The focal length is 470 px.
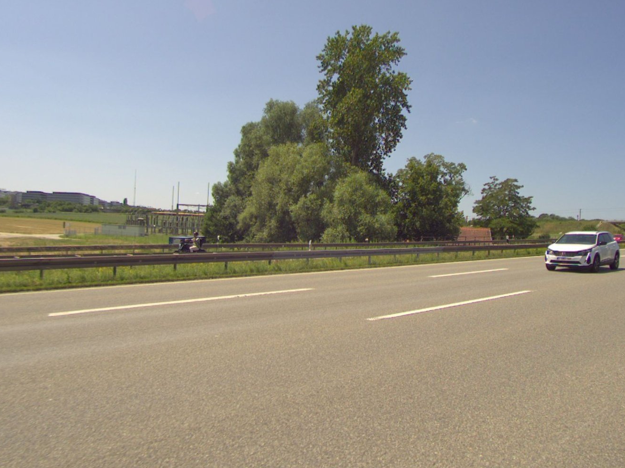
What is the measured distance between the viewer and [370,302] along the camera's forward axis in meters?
10.2

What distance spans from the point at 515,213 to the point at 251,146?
44.3 m

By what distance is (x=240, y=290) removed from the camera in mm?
11902

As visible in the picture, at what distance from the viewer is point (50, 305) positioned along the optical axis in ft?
29.7

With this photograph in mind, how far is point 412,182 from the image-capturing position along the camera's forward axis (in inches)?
2604

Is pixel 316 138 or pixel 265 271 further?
pixel 316 138

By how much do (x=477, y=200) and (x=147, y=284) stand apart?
73.1 metres

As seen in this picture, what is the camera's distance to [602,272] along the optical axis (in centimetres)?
1833

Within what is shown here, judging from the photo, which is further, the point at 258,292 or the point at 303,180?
the point at 303,180

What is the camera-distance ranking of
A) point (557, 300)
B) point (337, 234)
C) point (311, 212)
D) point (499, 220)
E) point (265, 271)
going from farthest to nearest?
point (499, 220), point (311, 212), point (337, 234), point (265, 271), point (557, 300)

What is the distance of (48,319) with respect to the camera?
7.69 m

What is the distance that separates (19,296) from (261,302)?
18.5 ft

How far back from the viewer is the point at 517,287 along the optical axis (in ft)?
43.6

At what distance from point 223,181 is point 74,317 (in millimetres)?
67079

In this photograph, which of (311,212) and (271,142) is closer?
(311,212)

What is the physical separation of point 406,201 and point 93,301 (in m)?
61.1

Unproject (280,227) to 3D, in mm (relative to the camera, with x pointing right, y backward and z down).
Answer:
(-3773, -54158, -700)

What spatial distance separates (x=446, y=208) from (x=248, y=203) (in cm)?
2652

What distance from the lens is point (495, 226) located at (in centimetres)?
7908

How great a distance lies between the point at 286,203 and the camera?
53.5 meters

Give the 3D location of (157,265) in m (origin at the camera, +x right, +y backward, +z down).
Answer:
(-5.07, -15.11, 0.98)

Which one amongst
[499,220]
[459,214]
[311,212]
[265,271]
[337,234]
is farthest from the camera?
[499,220]

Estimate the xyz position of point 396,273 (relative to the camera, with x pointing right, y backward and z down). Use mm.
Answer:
(3031, -17283, 1387)
